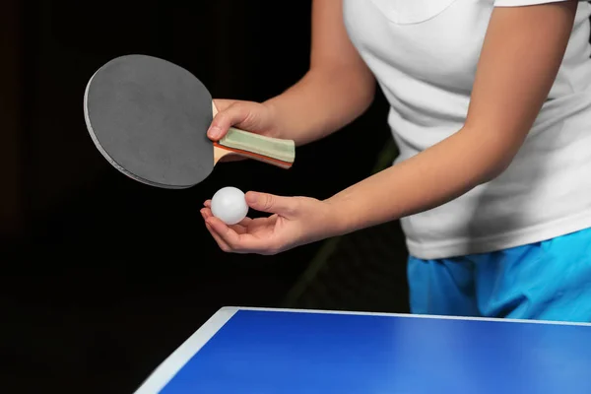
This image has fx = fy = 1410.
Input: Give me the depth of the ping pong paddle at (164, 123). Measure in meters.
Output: 1.59
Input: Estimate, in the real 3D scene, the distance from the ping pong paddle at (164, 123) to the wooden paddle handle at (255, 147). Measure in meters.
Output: 0.11
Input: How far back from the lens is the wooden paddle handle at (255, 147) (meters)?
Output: 1.61
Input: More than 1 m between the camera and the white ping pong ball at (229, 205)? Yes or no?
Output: yes
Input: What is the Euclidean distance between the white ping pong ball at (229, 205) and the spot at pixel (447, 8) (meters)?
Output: 0.33
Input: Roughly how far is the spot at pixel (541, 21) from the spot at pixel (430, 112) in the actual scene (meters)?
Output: 0.25
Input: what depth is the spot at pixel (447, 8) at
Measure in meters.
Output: 1.57
